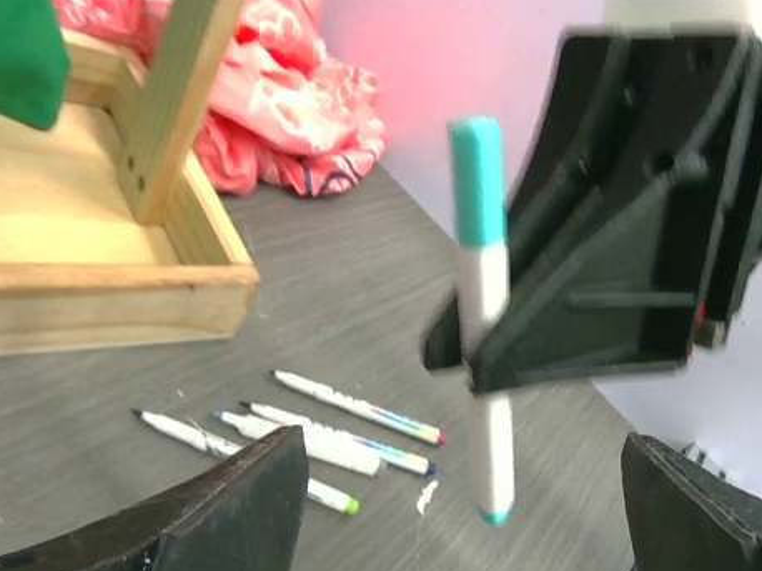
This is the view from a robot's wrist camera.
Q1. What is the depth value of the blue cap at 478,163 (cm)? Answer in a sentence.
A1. In this image, the depth of the blue cap at 478,163 is roughly 15.4 centimeters.

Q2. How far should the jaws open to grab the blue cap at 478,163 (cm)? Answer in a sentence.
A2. In reality, the blue cap at 478,163 is 1.2 centimeters wide.

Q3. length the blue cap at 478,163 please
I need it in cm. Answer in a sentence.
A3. Measured end to end, the blue cap at 478,163 is approximately 3.0 centimeters.

